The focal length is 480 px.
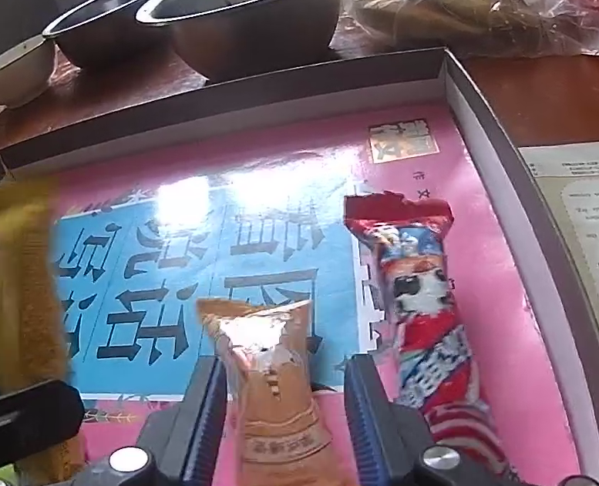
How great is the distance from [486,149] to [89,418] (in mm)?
193

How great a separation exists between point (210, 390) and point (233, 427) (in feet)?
0.152

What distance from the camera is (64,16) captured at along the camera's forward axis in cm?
49.3

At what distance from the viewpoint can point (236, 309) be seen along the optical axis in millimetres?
161

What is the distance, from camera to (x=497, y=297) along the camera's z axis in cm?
15.3

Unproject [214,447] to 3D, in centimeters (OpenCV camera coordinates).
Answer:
(-1.8, 4.3, 9.3)

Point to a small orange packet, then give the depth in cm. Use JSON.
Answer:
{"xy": [272, 402], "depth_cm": 12.2}

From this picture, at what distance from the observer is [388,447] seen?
84mm

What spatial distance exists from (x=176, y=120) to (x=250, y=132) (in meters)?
0.045

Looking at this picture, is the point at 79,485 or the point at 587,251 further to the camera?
the point at 587,251

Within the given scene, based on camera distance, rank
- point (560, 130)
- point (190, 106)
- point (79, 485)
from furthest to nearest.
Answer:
point (190, 106) > point (560, 130) > point (79, 485)

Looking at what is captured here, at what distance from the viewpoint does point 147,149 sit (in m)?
0.275

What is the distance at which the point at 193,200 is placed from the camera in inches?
9.11

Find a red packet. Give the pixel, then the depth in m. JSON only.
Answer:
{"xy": [418, 302], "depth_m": 0.126}

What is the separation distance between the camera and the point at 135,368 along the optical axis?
165 mm

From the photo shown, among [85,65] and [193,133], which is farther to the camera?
[85,65]

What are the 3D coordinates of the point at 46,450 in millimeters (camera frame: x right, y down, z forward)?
(-76, 63, 118)

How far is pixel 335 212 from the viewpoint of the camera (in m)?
0.203

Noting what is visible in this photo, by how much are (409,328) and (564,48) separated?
0.927ft
